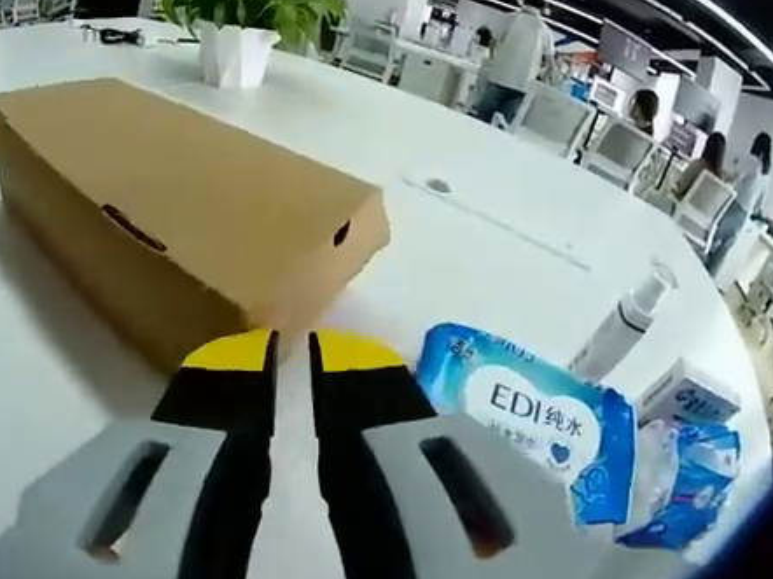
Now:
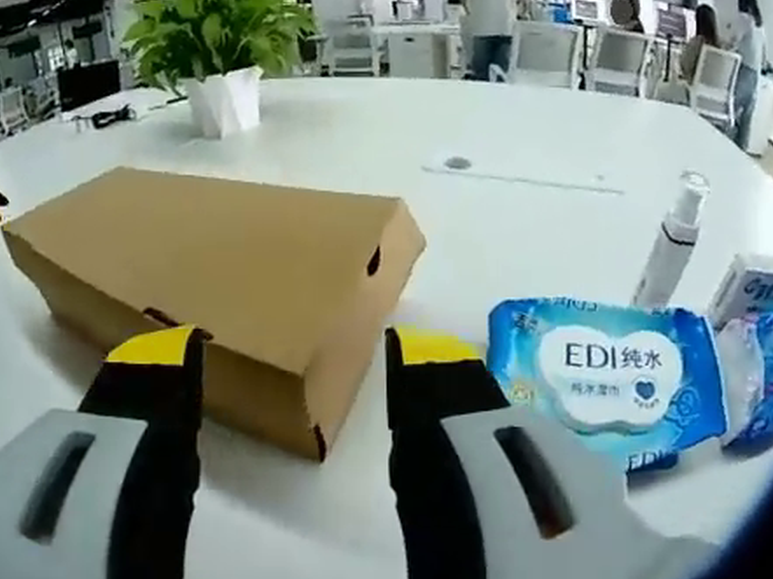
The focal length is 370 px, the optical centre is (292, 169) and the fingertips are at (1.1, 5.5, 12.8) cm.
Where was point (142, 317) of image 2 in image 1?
[98, 213]
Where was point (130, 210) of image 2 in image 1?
[112, 115]
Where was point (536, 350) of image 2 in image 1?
[464, 379]
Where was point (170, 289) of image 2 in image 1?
[135, 197]
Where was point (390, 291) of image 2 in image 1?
[344, 271]
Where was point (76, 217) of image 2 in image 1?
[60, 107]
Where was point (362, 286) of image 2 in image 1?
[325, 251]
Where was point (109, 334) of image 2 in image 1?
[56, 229]
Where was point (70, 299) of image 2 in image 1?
[27, 185]
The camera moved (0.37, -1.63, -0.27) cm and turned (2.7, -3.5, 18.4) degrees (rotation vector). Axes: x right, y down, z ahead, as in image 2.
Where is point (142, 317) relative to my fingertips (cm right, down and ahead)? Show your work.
Match in image 1: (98, 213)
Lens distortion: too large to triangulate
Depth ≈ 16.1 cm
Right of the camera ≈ -7.4 cm
Down from the camera ≈ 7.3 cm
Offset = (right, down, depth) - fingertips = (-7.4, 7.3, 16.1) - (1.1, 5.5, 12.8) = (-8.5, 1.8, 3.3) cm
Between the fingers? no
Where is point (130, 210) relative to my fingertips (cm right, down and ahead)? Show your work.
Match in image 1: (112, 115)
Lens distortion: too large to triangulate
Depth ≈ 26.6 cm
Right of the camera ≈ -12.6 cm
Down from the camera ≈ 3.2 cm
Offset = (right, down, depth) - fingertips = (-12.6, 3.2, 26.6) - (1.1, 5.5, 12.8) = (-13.7, -2.3, 13.8) cm
Between the fingers? no
